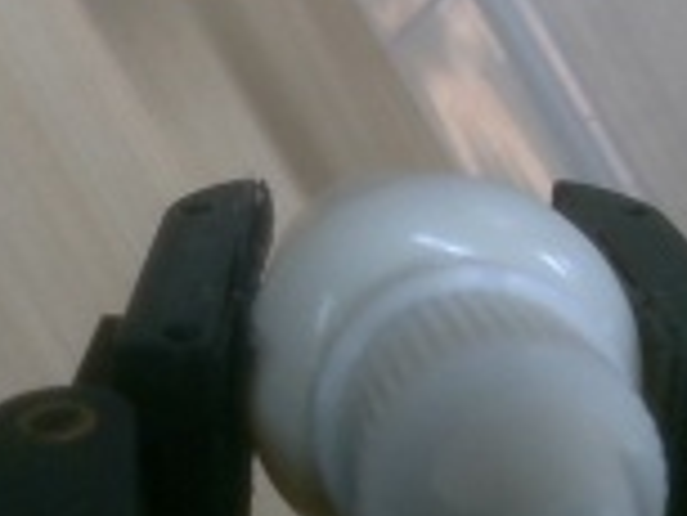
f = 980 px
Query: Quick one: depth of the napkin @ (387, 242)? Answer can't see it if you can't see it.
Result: can't see it
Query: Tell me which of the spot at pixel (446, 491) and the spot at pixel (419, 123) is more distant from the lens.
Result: the spot at pixel (419, 123)
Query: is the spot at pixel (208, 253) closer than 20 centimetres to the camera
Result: yes
